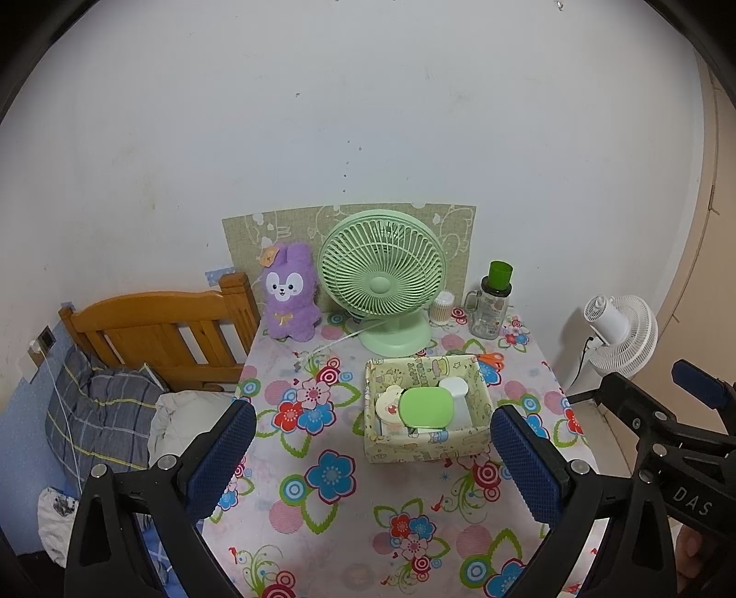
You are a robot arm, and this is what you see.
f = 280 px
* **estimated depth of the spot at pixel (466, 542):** 308 millimeters
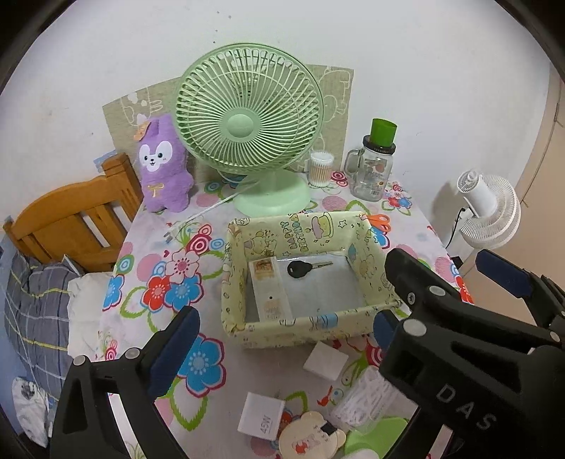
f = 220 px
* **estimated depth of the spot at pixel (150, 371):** 59 millimeters
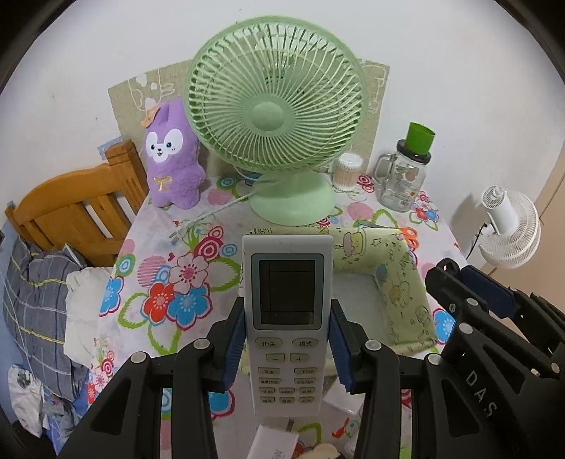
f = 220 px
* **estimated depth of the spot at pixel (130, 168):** 386 millimeters
